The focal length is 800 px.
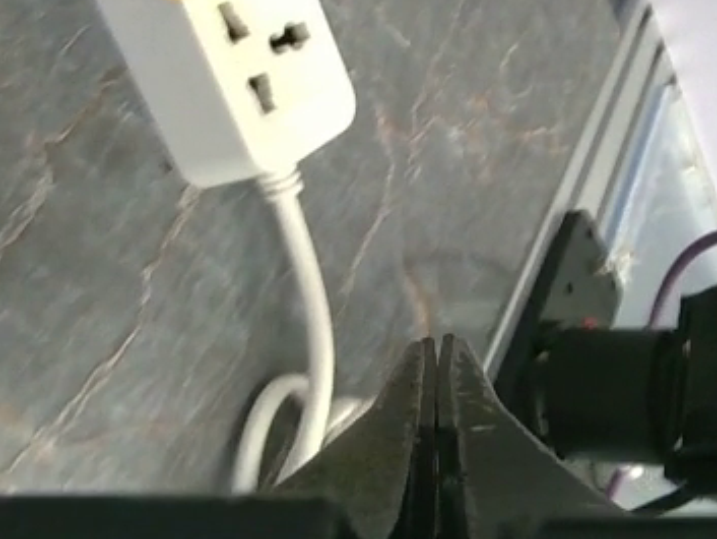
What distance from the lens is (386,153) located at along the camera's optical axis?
0.306 meters

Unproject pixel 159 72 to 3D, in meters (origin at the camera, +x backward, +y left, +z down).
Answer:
(-0.216, 0.052, -0.052)

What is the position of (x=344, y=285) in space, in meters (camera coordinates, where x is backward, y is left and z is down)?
(-0.283, 0.004, 0.006)

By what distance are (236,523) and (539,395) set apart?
0.332 meters

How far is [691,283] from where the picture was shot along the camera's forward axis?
1.856 ft

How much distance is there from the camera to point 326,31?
238 mm

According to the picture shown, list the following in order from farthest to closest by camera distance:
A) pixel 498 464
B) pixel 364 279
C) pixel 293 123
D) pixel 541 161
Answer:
pixel 541 161 > pixel 364 279 > pixel 293 123 > pixel 498 464

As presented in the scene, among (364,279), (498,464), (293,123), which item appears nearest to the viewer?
(498,464)

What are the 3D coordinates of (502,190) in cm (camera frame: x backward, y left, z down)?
(-37.1, -6.8, -3.7)

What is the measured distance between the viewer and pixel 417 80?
0.323m

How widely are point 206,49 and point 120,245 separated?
0.056 m

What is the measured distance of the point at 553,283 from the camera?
0.384 m

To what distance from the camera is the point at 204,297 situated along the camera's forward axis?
23.6cm

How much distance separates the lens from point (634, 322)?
0.479m

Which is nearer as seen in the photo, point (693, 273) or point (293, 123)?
point (293, 123)

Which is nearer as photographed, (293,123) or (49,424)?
(49,424)

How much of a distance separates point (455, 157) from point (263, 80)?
0.459 ft

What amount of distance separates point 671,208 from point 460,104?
0.871 ft

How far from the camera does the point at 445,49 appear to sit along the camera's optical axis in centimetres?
34.0

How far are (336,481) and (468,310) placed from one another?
10.38 inches

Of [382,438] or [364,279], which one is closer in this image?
[382,438]

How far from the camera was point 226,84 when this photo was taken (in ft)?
0.683

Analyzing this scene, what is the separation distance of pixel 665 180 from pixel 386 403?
1.575 ft
